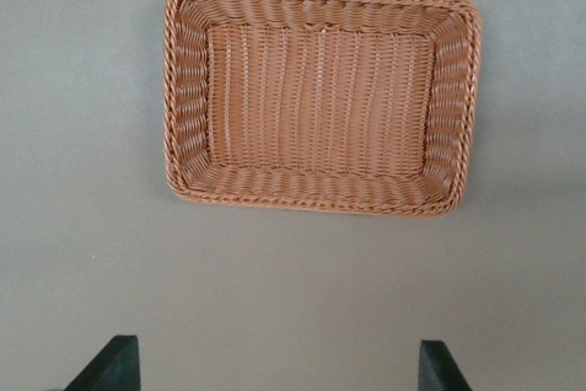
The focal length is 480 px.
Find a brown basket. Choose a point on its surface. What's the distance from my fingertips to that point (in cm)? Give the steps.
Where the fingertips would meet: pixel (279, 366), depth ≈ 16.4 cm
Brown basket: pixel (315, 97), depth ≈ 58.9 cm
Ahead = object depth − fingertip depth = 58.9 − 16.4 = 42.5 cm
Right of the fingertips ≈ 1.7 cm
Down from the fingertips ≈ -17.1 cm
Distance = √(ahead² + right² + down²) = √(42.5² + 1.7² + (-17.1)²) = 45.8 cm
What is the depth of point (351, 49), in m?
0.58
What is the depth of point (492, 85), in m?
0.59
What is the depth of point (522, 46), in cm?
57.8
